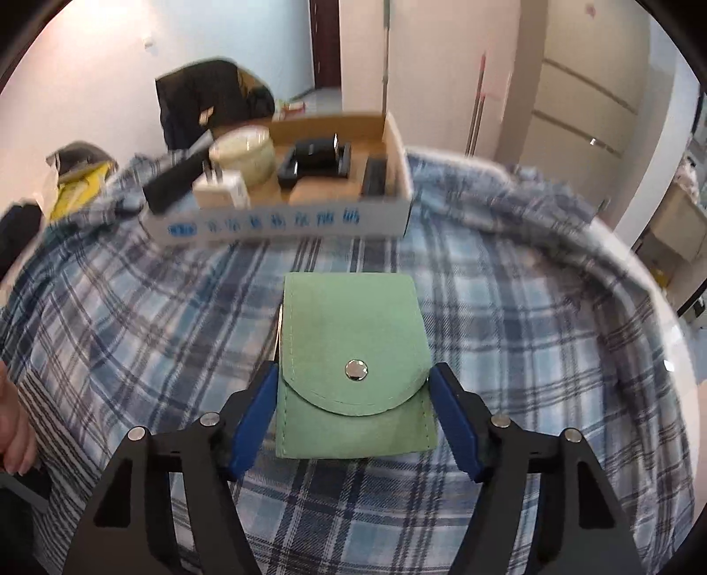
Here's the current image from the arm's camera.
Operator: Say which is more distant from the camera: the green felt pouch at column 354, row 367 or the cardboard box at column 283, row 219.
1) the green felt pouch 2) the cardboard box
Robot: 2
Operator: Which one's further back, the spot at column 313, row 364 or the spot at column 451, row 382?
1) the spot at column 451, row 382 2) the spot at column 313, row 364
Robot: 2
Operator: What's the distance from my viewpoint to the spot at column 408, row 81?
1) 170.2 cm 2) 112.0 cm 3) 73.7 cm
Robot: 2
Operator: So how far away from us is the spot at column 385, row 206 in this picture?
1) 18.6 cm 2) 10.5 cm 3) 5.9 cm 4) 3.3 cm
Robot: 1
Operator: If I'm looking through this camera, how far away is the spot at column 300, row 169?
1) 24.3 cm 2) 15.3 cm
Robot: 1
